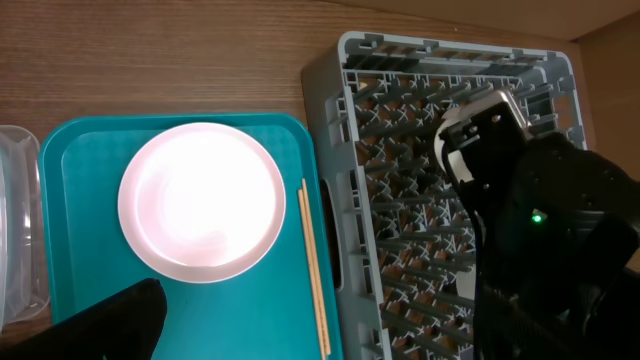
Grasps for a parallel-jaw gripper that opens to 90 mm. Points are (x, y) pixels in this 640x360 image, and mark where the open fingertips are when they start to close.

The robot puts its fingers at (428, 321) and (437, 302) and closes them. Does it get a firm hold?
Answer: Yes

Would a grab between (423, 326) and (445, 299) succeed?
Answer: Yes

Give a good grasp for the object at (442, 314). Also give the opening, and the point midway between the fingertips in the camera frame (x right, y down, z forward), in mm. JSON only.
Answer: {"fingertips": [[422, 319], [445, 303]], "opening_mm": 45, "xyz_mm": [158, 183, 452]}

